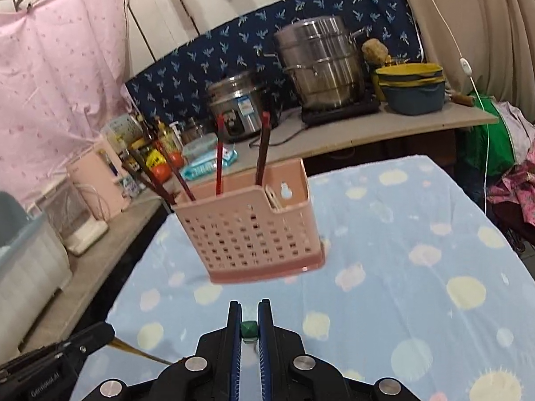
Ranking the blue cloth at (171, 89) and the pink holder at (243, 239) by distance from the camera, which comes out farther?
My answer is the blue cloth.

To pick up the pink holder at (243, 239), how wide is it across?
That'd be about 18.0 centimetres.

